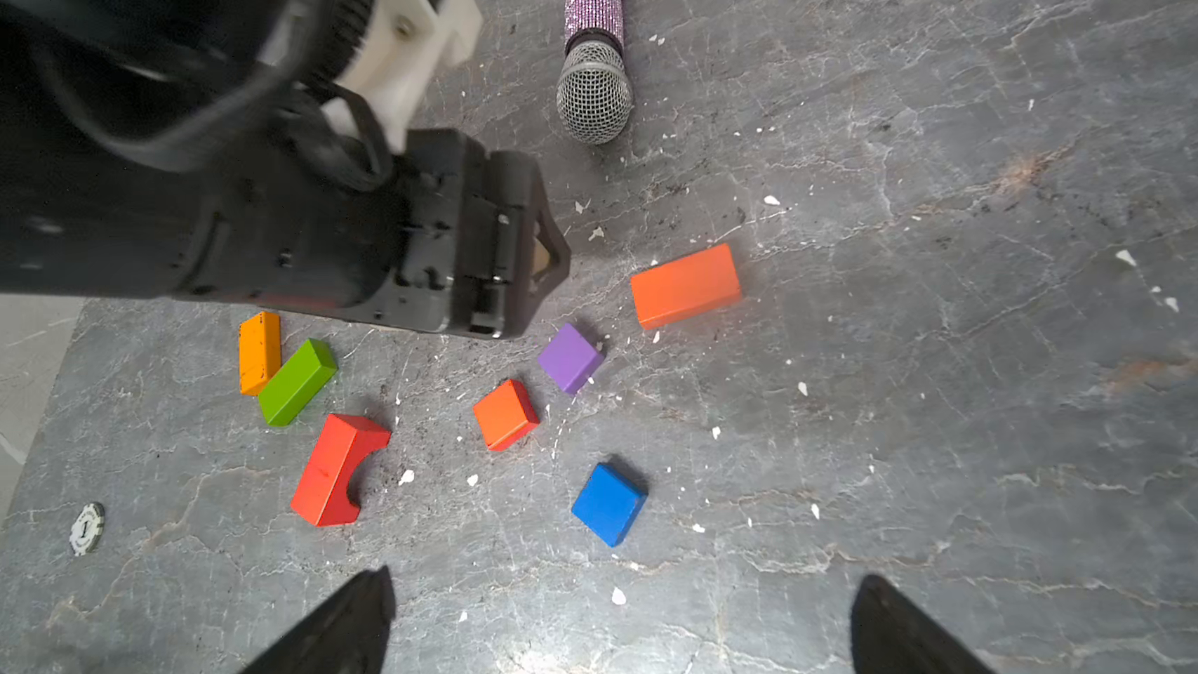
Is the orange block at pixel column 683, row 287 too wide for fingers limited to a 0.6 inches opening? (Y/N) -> Y
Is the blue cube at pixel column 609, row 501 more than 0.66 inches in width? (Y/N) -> Y
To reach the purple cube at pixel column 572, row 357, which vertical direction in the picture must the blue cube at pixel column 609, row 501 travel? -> Up
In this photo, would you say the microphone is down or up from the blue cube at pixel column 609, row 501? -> Up
